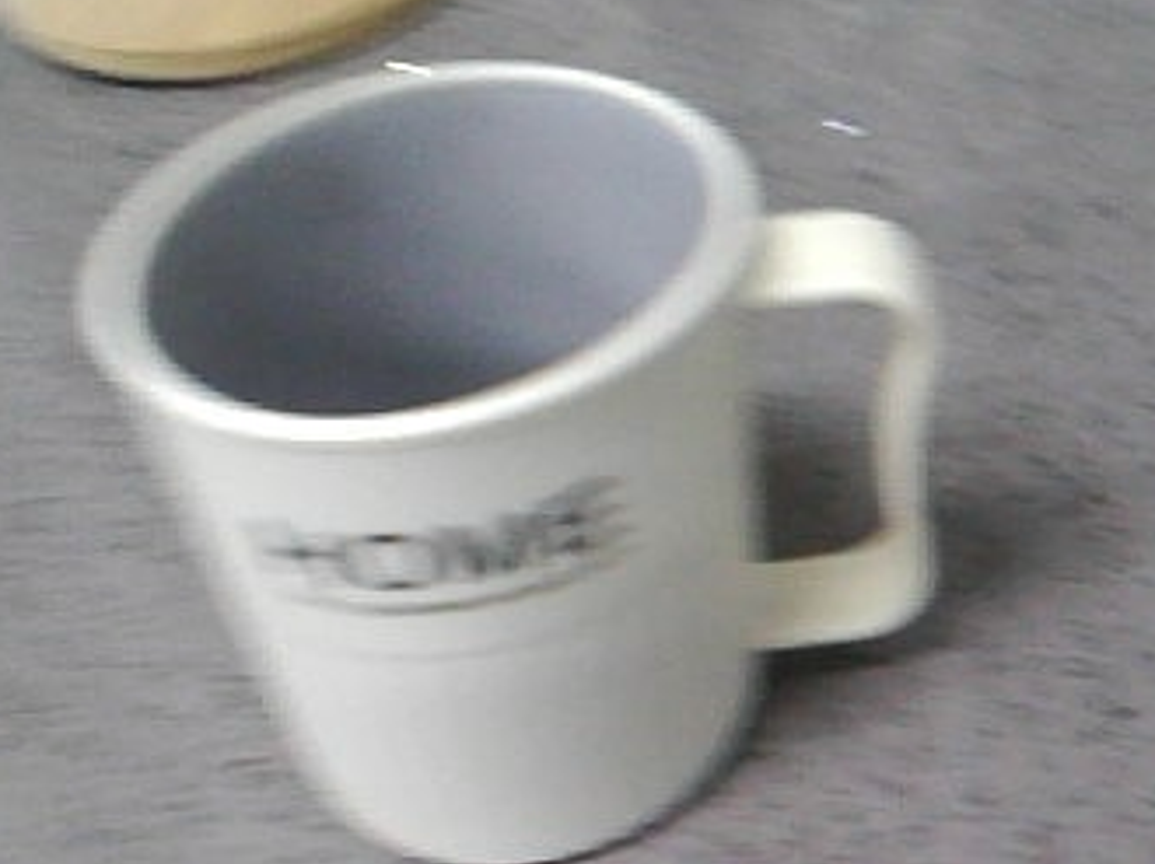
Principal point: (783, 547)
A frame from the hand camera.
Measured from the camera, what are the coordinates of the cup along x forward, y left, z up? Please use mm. (271, 57, 35)
